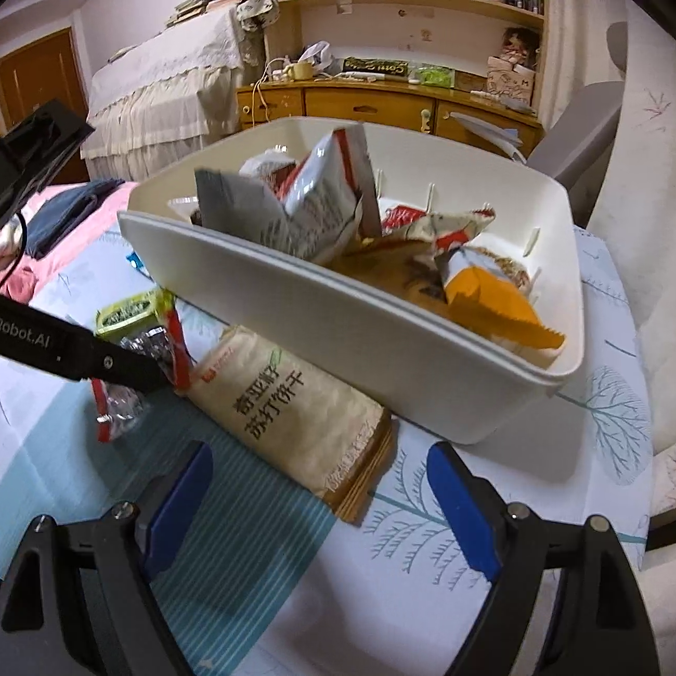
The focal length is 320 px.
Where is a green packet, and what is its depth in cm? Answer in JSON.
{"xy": [125, 311], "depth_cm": 20.7}
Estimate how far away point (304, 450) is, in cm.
15.7
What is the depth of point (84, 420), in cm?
18.3
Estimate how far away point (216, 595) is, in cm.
12.3
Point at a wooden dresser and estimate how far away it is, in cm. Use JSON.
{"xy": [370, 104], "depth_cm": 82.9}
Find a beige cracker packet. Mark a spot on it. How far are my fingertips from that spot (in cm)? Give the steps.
Where the fingertips would meet: at (322, 446), depth ≈ 12.9 cm
Beige cracker packet: at (286, 405), depth ≈ 17.0 cm
Ahead = object depth − fingertip depth = 17.0 − 12.9 = 4.1 cm
Right of the fingertips ≈ -1.9 cm
Down from the fingertips ≈ -1.1 cm
Total distance = √(ahead² + right² + down²) = √(4.1² + (-1.9)² + (-1.1)²) = 4.7 cm
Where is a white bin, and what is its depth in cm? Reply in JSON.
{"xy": [370, 332], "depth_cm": 12.8}
